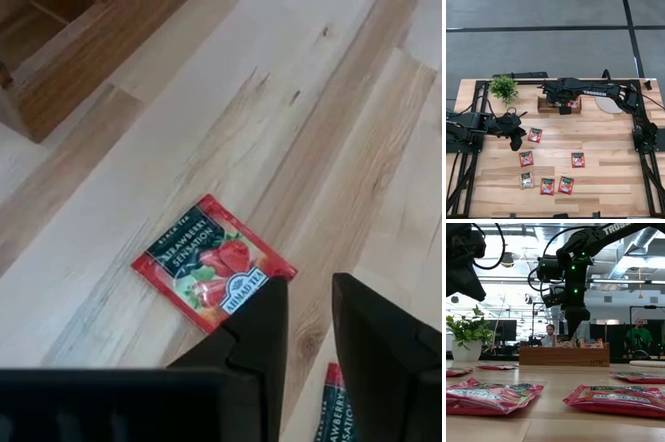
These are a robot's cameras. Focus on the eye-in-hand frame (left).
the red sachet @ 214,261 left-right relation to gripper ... left
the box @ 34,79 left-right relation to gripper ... left
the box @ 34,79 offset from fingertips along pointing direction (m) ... 0.129
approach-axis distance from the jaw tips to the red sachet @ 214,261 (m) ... 0.121
